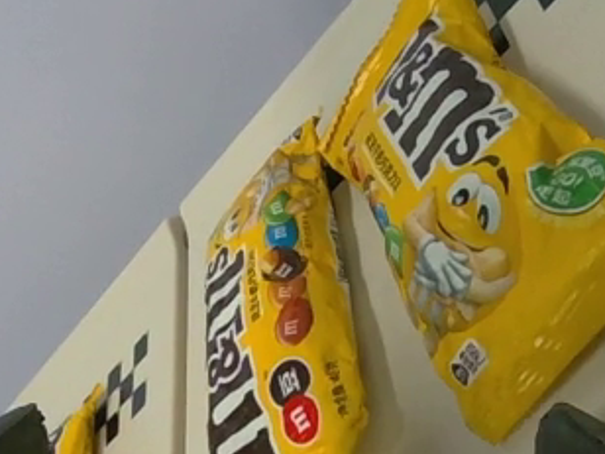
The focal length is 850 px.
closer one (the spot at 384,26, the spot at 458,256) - The spot at 458,256
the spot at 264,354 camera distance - 22.1 centimeters
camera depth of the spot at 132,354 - 35.2 centimeters
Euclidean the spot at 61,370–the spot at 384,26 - 23.5 centimeters
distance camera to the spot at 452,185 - 18.2 centimeters
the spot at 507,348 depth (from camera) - 16.1 centimeters
